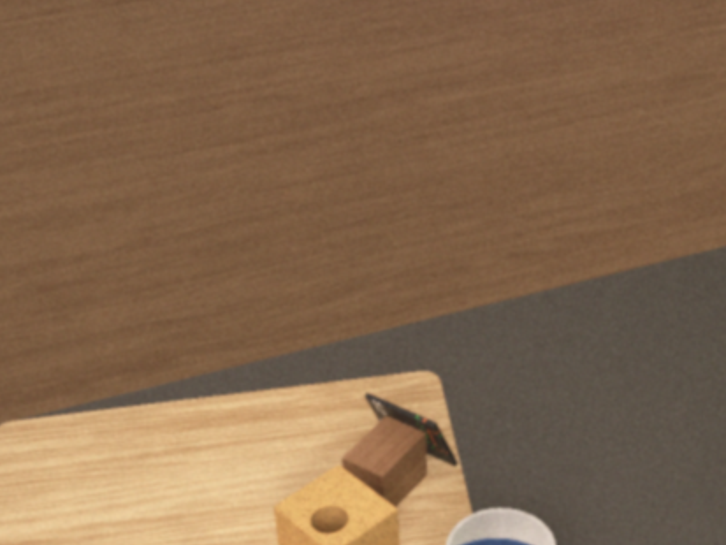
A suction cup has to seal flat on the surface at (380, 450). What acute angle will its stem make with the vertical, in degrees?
0

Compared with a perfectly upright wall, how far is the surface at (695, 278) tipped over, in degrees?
90

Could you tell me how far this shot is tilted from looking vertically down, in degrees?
55

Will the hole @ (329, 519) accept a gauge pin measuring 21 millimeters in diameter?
Yes

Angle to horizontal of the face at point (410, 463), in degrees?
89

